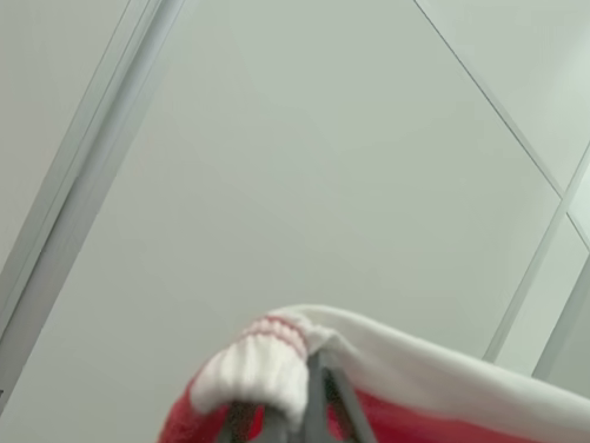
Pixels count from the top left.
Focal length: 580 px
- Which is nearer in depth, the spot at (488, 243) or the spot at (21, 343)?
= spot at (21, 343)
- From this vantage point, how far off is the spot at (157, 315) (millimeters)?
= 729
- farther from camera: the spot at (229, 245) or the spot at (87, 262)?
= spot at (229, 245)
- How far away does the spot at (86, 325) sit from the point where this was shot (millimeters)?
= 673
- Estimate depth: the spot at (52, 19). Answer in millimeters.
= 578
